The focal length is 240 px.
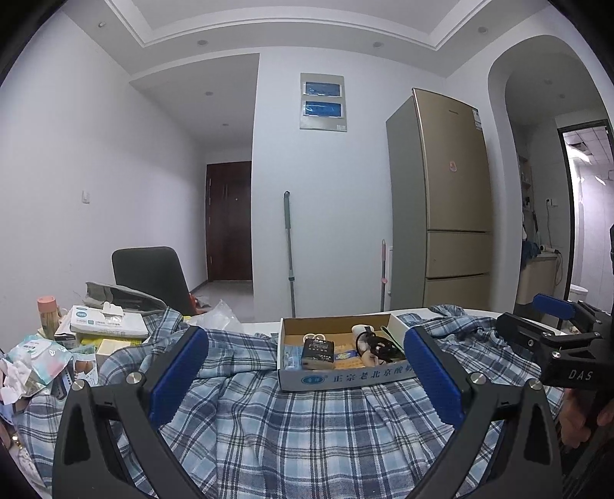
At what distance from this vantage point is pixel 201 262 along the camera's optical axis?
12.387ft

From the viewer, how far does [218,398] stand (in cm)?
25.5

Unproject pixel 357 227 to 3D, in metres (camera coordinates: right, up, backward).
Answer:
(0.339, 0.213, -1.532)

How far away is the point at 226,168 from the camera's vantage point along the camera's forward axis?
152.47 inches

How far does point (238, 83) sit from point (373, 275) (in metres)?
2.20

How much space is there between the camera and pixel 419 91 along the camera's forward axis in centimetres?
95.9

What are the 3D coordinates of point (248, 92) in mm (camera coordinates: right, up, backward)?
(-630, 1794, -2019)

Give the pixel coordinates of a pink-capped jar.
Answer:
[48,315]

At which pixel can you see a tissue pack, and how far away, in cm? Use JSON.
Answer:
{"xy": [109, 324], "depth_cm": 31.3}

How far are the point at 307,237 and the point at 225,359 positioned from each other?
1232mm

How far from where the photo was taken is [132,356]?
0.818ft

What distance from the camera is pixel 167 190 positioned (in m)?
2.50

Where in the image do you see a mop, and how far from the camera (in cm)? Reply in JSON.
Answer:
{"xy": [290, 250], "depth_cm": 149.6}

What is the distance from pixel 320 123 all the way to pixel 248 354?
60.38 inches

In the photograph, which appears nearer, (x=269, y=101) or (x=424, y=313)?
(x=424, y=313)

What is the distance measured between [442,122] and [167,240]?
3.00m

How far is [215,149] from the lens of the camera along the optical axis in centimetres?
378.8

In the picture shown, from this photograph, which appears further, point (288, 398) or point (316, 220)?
point (316, 220)

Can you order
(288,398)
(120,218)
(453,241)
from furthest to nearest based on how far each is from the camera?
(120,218) > (453,241) > (288,398)

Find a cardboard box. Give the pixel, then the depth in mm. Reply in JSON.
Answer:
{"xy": [342, 378], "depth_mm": 297}

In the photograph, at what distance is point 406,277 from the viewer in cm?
134.9
